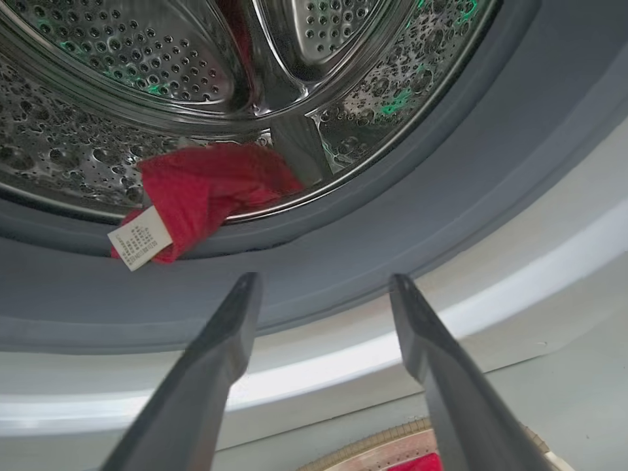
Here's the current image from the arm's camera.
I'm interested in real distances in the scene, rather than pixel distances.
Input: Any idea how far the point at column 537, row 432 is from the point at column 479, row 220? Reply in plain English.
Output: As the crow flies, the point at column 537, row 432 to the point at column 479, row 220 is 39 cm.
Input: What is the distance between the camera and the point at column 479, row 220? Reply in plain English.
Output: The camera depth at the point at column 479, row 220 is 12 cm.
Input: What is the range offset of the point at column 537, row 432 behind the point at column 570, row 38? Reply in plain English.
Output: The range offset of the point at column 537, row 432 beyond the point at column 570, row 38 is 28 cm.
